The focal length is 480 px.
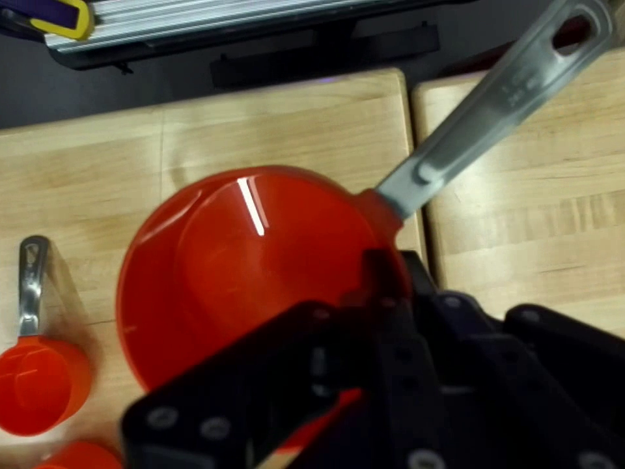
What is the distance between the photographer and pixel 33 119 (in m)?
1.338

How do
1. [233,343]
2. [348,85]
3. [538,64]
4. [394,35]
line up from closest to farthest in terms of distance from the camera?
[233,343]
[538,64]
[348,85]
[394,35]

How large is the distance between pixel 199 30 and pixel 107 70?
111.4 centimetres

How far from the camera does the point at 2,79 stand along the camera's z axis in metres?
1.321

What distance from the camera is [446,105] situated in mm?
343

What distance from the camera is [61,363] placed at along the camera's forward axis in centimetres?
33.9

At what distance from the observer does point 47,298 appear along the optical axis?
1.170ft

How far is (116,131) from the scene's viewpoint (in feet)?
1.110

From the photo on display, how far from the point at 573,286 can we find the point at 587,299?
0.015 metres

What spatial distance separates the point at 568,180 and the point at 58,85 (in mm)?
1375

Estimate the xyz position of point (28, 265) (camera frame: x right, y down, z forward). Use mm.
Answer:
(-203, 22, 341)

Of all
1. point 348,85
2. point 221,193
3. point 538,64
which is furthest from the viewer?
point 348,85

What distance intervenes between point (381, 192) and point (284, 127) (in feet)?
0.634

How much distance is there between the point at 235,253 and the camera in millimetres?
179

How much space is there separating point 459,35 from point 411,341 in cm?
135.8

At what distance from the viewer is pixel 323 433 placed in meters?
0.087

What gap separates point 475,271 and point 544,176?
3.35 inches

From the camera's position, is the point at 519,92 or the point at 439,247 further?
the point at 439,247

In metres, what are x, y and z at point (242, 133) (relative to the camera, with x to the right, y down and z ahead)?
(-0.050, -0.072, 0.342)

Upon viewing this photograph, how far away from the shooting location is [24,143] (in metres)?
0.338

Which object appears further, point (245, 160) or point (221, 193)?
point (245, 160)

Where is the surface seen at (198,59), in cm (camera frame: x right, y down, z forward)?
(-31.2, -48.1, 131.3)

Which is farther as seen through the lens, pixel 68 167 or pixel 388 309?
pixel 68 167
